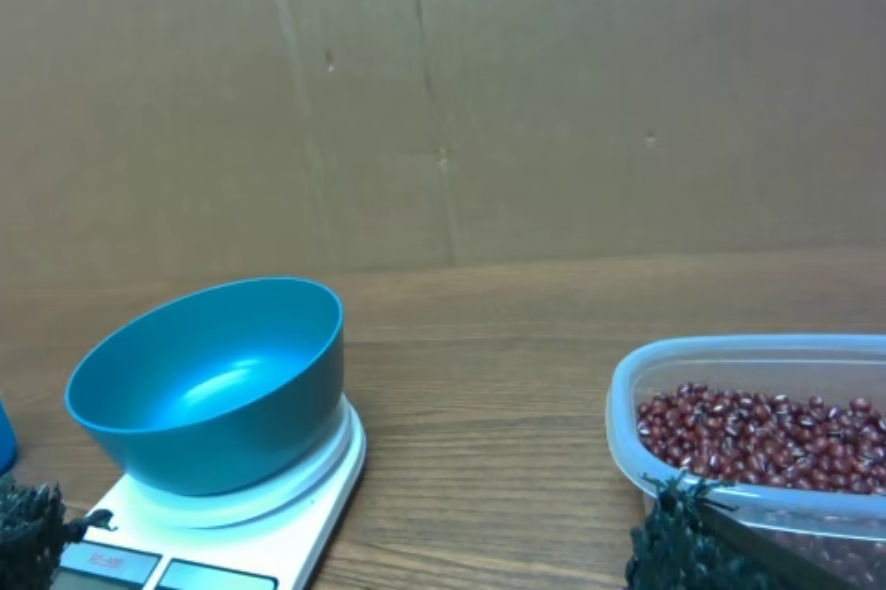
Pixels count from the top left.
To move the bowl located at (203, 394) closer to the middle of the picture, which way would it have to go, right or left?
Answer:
right
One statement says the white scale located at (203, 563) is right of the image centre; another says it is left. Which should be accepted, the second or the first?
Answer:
the second
